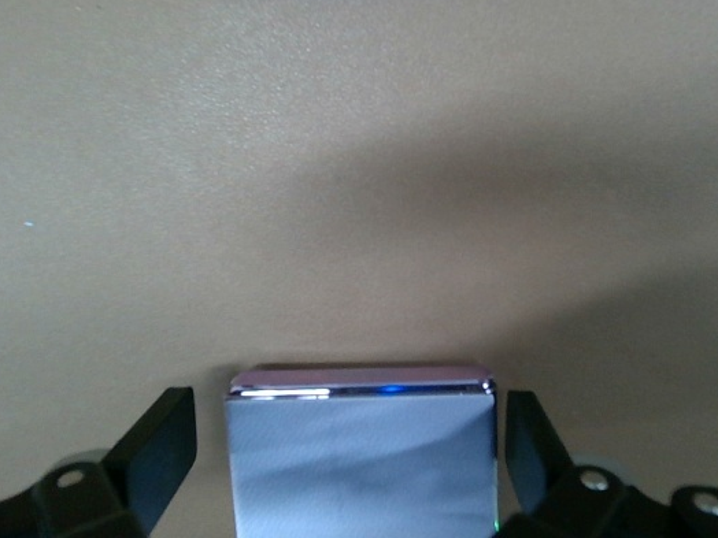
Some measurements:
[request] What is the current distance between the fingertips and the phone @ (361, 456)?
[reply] about 0.8 in
